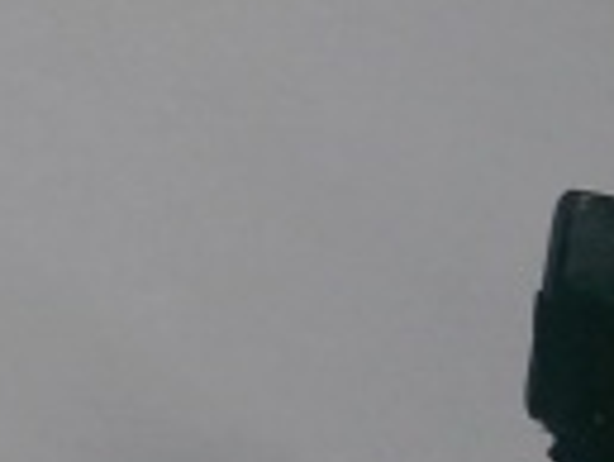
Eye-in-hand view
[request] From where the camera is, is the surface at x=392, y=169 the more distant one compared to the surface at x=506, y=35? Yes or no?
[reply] no
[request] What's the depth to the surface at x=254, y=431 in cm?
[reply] approx. 18.4 centimetres
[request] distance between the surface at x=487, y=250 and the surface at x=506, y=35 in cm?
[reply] approx. 10.3 centimetres
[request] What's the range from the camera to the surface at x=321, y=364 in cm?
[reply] approx. 20.3 centimetres
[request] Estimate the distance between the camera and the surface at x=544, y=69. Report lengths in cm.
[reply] approx. 32.5 centimetres
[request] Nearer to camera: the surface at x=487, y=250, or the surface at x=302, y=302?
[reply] the surface at x=302, y=302
